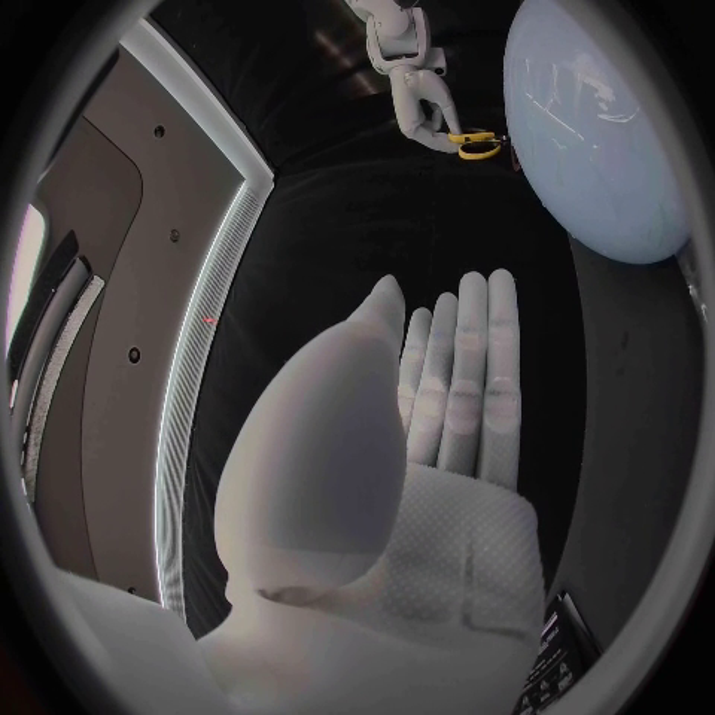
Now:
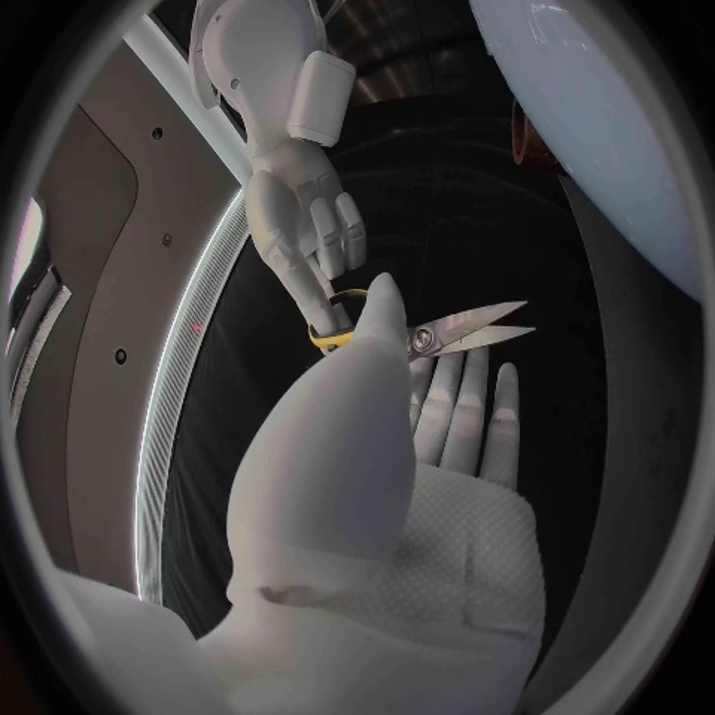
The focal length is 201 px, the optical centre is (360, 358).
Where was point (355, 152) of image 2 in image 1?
[358, 142]
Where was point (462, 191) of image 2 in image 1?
[463, 179]
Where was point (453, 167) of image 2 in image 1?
[454, 157]
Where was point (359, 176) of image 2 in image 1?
[365, 165]
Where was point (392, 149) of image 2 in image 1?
[395, 139]
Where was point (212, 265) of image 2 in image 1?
[220, 257]
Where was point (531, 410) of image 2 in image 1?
[530, 366]
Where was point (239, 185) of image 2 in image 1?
[242, 178]
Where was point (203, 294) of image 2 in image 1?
[212, 286]
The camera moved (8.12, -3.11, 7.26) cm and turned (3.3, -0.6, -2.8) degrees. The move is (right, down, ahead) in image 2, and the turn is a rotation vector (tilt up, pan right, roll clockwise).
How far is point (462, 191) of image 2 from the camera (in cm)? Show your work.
In image 1: (463, 179)
Lens distortion: too large to triangulate
Depth ≈ 60.8 cm
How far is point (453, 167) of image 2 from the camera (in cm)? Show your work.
In image 1: (454, 157)
Lens distortion: too large to triangulate
Depth ≈ 65.3 cm
